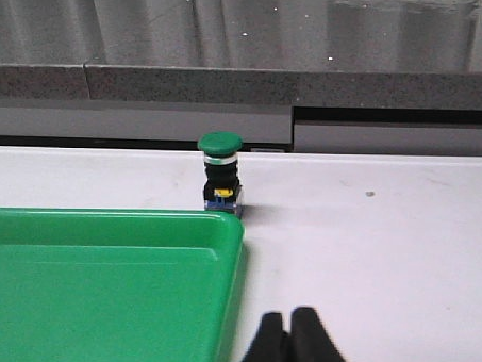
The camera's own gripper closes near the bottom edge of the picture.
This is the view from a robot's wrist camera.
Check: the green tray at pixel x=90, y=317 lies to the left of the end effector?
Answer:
yes
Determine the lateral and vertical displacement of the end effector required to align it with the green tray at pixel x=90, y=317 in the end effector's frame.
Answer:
left by 139 mm / down by 130 mm
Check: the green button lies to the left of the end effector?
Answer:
yes
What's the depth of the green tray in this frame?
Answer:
approximately 368 mm
